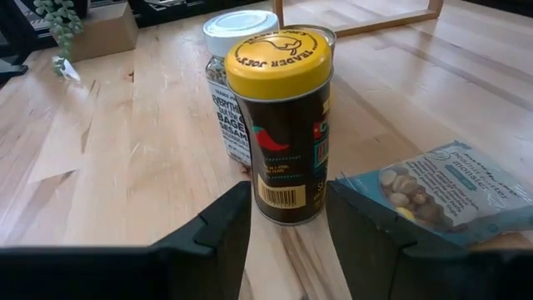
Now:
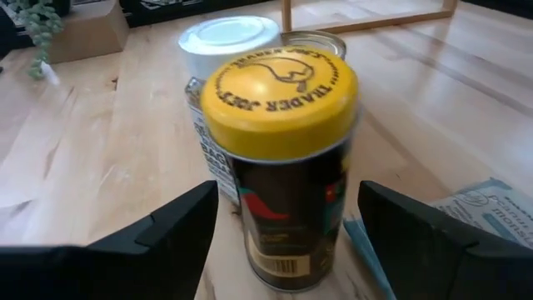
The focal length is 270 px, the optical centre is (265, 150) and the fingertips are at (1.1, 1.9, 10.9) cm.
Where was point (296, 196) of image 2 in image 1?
[292, 129]
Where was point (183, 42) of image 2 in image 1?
[207, 29]
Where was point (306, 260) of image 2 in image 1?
[302, 190]
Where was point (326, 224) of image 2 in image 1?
[316, 159]
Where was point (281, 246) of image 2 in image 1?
[284, 176]
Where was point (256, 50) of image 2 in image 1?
[261, 32]
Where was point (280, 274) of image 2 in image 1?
[283, 206]
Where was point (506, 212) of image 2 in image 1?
[463, 163]
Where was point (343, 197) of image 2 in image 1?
[326, 138]
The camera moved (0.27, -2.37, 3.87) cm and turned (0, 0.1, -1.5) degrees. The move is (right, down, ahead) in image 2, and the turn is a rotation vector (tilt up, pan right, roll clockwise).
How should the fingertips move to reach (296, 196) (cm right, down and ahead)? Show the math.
Match in image 1: (292, 129)
Lens distortion: small
Without the rotation = (292, 129) rotated by (0, -0.1, 1.5) degrees = (292, 130)
Disparity in y = 130 − 196 = -66 px
Pixels from centre = 130 − 150 = -20 px
Depth = (focal length × move down − pixels from centre × move ahead) ÷ disparity = (270 × (-2.37) − (-20) × 3.87) ÷ (-66) = (-639.9 − (-77.4)) ÷ (-66) = -562.5 ÷ (-66) = 8.5 cm
Right of the camera = (x − centre x) × depth ÷ focal length = (296 − 265) × 8.5 ÷ 270 = 1.0 cm
Down from the camera = (y − centre y) × depth ÷ focal length = (196 − 150) × 8.5 ÷ 270 = 1.4 cm
Offset = (right, down, depth) − fingertips = (1.0, 1.4, 8.5) − (1.1, 1.9, 10.9) = (-0.1, -0.5, -2.4) cm
Between the fingers? maybe
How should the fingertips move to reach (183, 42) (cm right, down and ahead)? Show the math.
Match in image 1: (207, 29)
Lens distortion: small
Without the rotation = (207, 29) rotated by (0, -0.1, 1.5) degrees = (210, 27)
Disparity in x = 210 − 183 = 27 px
Pixels from centre = 210 − 265 = -55 px
Depth = (focal length × move right − pixels from centre × move ahead) ÷ disparity = (270 × 0.27 − (-55) × 3.87) ÷ 27 = (72.9 − (-212.85)) ÷ 27 = 285.75 ÷ 27 = 10.6 cm
Right of the camera = (x − centre x) × depth ÷ focal length = (183 − 265) × 10.6 ÷ 270 = -3.2 cm
Down from the camera = (y − centre y) × depth ÷ focal length = (42 − 150) × 10.6 ÷ 270 = -4.2 cm
Offset = (right, down, depth) − fingertips = (-3.2, -4.2, 10.6) − (1.1, 1.9, 10.9) = (-4.3, -6.1, -0.3) cm
Between the fingers? no
